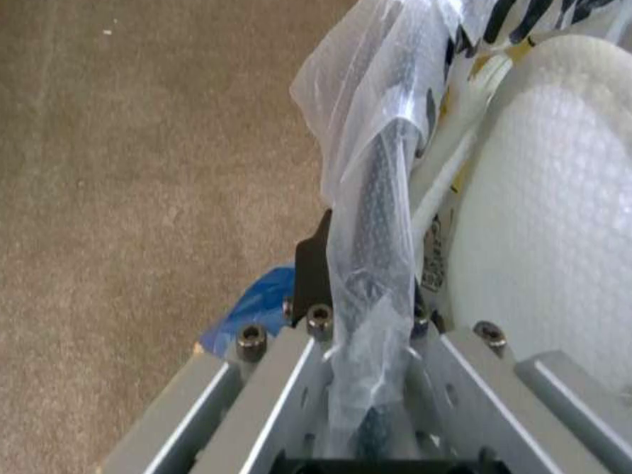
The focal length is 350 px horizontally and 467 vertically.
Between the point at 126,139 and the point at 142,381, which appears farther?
the point at 126,139

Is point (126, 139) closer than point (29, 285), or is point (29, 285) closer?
point (29, 285)

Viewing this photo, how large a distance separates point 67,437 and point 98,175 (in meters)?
0.240

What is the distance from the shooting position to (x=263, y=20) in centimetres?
60.7

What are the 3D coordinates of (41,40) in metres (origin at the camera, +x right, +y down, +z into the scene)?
(-0.406, -0.218, 0.502)

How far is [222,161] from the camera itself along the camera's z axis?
495 millimetres

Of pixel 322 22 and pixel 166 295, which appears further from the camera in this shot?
pixel 322 22

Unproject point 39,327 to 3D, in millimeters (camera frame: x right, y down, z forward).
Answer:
(-308, 76, 377)

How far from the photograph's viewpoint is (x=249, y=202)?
0.480 meters

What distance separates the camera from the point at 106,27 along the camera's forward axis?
53.2cm

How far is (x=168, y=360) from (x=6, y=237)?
0.224 metres

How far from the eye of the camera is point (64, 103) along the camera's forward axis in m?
0.474

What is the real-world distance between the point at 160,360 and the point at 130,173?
196mm

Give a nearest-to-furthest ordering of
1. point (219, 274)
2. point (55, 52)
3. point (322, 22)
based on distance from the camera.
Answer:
point (219, 274) < point (55, 52) < point (322, 22)

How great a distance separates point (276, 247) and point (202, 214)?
104 millimetres

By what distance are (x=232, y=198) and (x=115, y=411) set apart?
9.24 inches

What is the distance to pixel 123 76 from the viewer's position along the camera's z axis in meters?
0.508

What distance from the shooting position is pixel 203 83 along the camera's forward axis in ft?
1.751

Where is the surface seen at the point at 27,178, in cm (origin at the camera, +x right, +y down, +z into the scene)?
(-36.6, -5.6, 43.0)

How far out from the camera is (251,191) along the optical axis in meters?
0.487

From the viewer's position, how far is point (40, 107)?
465 millimetres

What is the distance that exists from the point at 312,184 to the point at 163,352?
10.21 inches

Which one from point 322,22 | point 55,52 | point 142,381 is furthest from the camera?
point 322,22
